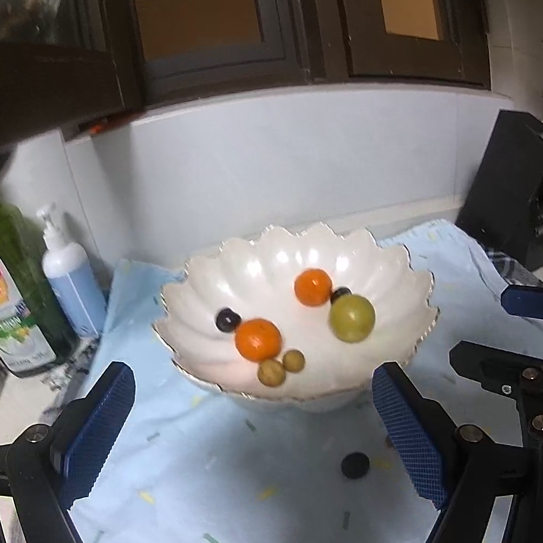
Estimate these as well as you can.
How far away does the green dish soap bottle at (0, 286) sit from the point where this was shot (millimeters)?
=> 294 mm
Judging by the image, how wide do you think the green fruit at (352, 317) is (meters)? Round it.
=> 0.05 m
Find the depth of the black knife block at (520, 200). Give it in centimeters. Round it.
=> 35 cm
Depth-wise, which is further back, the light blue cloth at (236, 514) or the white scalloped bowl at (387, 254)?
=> the white scalloped bowl
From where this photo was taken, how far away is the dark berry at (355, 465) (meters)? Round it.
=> 0.22 m
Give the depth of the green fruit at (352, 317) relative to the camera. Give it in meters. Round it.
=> 0.31 m
